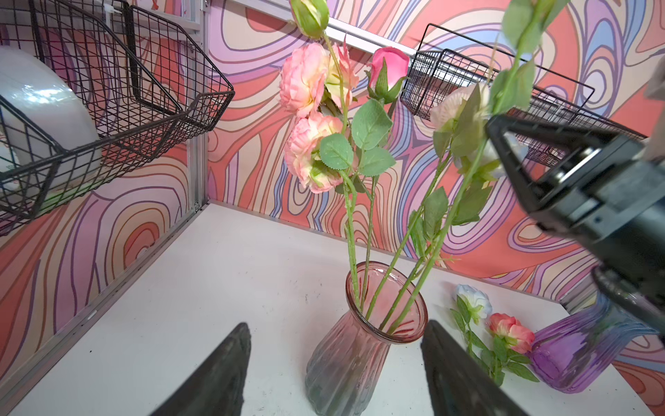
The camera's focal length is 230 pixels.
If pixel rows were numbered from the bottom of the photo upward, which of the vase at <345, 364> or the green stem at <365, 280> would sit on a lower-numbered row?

the vase

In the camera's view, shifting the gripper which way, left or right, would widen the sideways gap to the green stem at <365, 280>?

left

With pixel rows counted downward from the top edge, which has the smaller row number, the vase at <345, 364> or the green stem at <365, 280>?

the green stem

